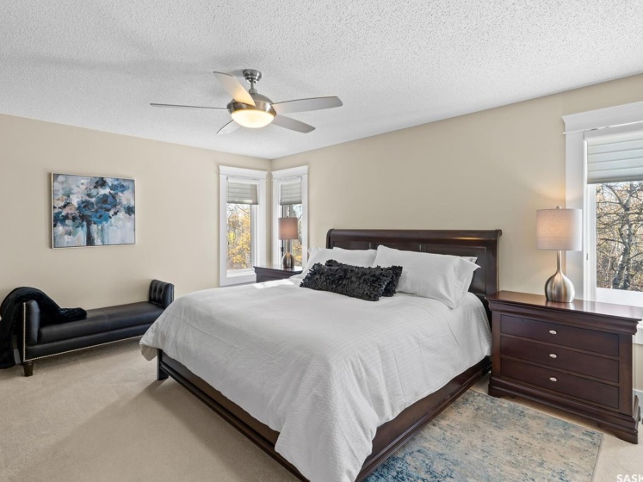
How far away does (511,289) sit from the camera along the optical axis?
3270 mm

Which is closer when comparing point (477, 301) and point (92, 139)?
point (477, 301)

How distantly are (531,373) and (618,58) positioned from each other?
2.38m

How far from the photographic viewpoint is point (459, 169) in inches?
143

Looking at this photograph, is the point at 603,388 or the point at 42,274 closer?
the point at 603,388

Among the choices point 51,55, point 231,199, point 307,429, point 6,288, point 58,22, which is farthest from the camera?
point 231,199

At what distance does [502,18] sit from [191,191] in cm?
421

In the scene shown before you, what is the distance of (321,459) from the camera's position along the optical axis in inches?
61.9

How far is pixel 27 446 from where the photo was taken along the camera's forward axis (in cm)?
221

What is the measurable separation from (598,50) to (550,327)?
1.96m

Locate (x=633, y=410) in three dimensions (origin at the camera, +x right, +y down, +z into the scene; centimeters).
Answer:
(210, 113, 229)

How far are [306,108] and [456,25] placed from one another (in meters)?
1.10

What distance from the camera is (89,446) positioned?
2.23 m

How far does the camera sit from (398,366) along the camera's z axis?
2.07 m

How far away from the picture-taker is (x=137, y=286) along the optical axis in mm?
4485

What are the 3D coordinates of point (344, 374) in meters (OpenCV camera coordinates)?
(0.12, 0.68, 1.74)

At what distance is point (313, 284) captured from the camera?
344cm

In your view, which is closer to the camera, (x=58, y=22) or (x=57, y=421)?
(x=58, y=22)

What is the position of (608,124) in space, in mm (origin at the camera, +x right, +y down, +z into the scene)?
(2308, -936, 2736)

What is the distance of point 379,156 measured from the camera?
4366mm

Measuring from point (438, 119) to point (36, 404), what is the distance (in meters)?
4.53

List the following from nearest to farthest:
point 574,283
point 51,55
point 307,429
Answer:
point 307,429
point 51,55
point 574,283

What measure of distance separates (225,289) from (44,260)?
223cm
